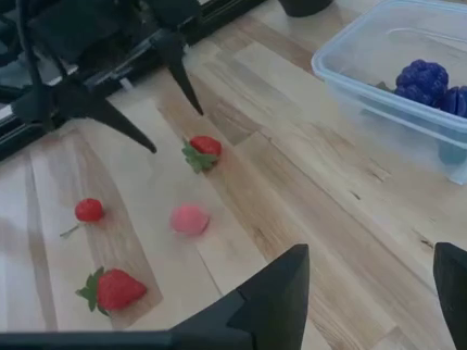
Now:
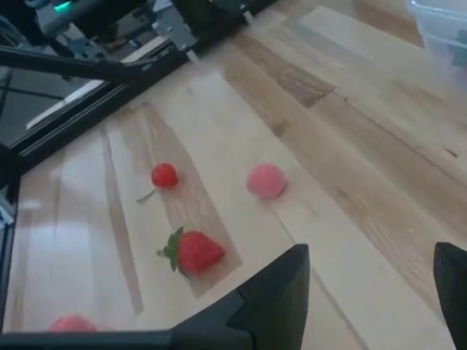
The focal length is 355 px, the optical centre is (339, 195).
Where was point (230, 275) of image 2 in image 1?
[150, 311]
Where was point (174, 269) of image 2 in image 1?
[92, 308]
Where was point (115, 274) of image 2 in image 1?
[32, 312]
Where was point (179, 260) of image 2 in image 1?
[99, 299]
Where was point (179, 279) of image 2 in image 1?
[98, 318]
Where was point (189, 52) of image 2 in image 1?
[123, 80]
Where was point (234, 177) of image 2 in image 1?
[160, 213]
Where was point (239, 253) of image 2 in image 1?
[161, 290]
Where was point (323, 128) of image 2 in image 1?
[247, 167]
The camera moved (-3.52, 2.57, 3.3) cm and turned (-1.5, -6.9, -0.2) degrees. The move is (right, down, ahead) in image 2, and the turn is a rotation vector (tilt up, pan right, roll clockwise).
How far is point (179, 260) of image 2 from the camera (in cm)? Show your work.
Match in image 1: (99, 299)
Lens distortion: small
Without the rotation = (99, 299) rotated by (1.5, 6.9, 0.2) degrees = (158, 282)
Shift in y = 282 - 260 = 22 px
Pixels from centre = 282 - 195 = 87 px
Depth = (focal length × move down - pixels from centre × move ahead) / shift = (355 × 2.57 - 87 × 3.3) / 22 = (912.35 - 287.1) / 22 = 625.25 / 22 = 28.4 cm
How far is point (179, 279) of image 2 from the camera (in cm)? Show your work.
Match in image 1: (98, 318)
Lens distortion: small
Without the rotation = (98, 318) rotated by (1.5, 6.9, 0.2) degrees = (157, 299)
Shift in x = 157 - 179 = -22 px
Pixels from centre = 157 - 339 = -182 px
Depth = (focal length × move right - pixels from centre × move ahead) / shift = (355 × (-3.52) - (-182) × 3.3) / (-22) = (-1249.6 - (-600.6)) / (-22) = -649 / (-22) = 29.5 cm
